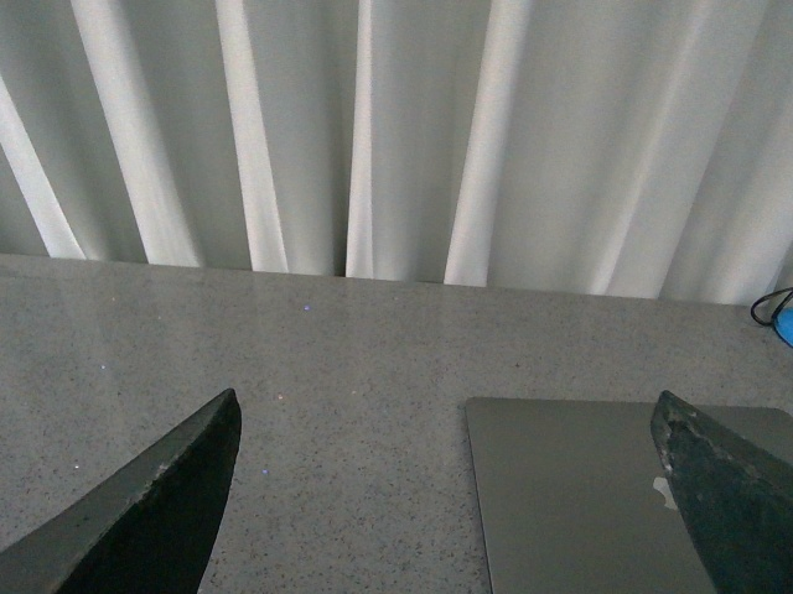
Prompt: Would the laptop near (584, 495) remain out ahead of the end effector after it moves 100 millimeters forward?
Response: yes

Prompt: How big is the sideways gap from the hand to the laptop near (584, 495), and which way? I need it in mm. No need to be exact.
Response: right by 136 millimeters

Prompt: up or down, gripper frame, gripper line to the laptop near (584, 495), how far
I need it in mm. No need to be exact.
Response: down by 248 millimeters

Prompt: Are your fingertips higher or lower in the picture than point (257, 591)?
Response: higher

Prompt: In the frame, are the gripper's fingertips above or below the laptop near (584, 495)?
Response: above

